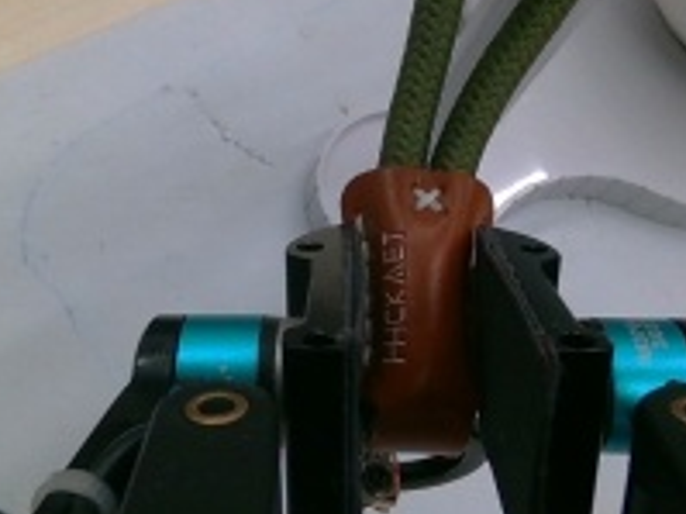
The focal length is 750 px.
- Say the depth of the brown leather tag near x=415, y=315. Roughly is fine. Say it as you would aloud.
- ten centimetres
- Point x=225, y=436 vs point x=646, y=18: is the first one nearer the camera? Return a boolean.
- true
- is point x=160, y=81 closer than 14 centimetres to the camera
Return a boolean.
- false
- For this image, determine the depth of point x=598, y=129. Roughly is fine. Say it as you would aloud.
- twenty-six centimetres
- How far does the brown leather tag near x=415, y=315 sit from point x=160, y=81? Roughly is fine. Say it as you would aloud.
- seventeen centimetres
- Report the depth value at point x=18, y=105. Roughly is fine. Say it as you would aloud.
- twenty-three centimetres
